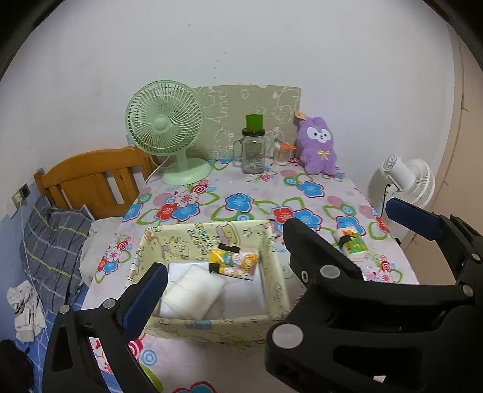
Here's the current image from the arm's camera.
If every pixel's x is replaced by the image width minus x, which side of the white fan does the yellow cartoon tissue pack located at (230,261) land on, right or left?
right
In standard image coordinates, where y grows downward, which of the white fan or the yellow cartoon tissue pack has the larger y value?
the yellow cartoon tissue pack
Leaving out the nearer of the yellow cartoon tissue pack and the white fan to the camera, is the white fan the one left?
yes
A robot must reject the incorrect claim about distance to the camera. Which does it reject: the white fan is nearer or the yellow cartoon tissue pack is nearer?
the white fan is nearer
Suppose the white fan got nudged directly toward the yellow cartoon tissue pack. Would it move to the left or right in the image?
left
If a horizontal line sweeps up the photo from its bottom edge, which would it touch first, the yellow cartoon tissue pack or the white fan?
the yellow cartoon tissue pack
